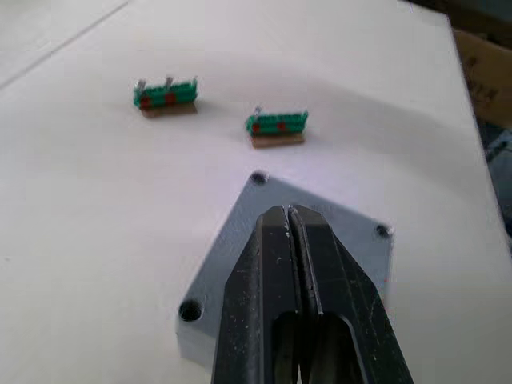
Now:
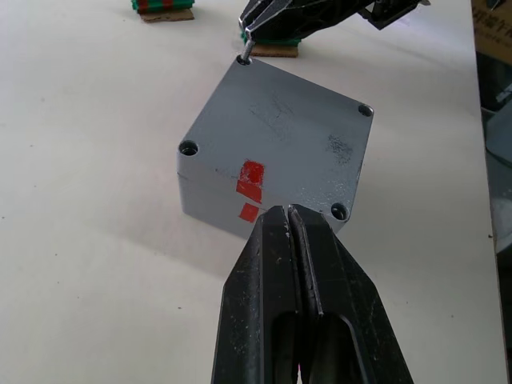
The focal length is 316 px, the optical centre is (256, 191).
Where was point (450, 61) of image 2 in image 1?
[454, 141]
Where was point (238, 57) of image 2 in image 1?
[252, 174]
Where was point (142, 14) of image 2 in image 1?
[143, 110]
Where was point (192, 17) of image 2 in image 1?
[195, 111]
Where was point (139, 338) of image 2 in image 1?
out of view
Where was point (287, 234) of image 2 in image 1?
on the gripper
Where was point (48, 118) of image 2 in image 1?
[39, 235]
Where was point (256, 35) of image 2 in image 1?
moved
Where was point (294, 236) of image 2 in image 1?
on the gripper
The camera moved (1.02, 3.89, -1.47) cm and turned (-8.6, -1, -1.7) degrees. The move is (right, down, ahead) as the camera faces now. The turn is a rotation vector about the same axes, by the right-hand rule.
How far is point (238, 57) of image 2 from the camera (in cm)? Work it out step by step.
Same point in image 1: (252, 174)
Lens distortion: small
With the camera's turn undone = (252, 174) rotated by (8.6, 1, 1.7) degrees = (259, 126)
Disparity in y = 126 - 57 = 69 px
Pixels from centre = 126 - 191 = -65 px
Depth = (focal length × move down - pixels from centre × move ahead) / disparity = (316 × 3.89 - (-65) × (-1.47)) / 69 = (1229.24 - 95.55) / 69 = 1133.69 / 69 = 16.4 cm
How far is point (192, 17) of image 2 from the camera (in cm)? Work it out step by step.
Same point in image 1: (195, 111)
Lens distortion: small
With the camera's turn undone = (195, 111) rotated by (8.6, 1, 1.7) degrees = (201, 57)
Disparity in y = 57 - 17 = 40 px
Pixels from centre = 57 - 191 = -134 px
Depth = (focal length × move down - pixels from centre × move ahead) / disparity = (316 × 3.89 - (-134) × (-1.47)) / 40 = (1229.24 - 196.98) / 40 = 1032.26 / 40 = 25.8 cm
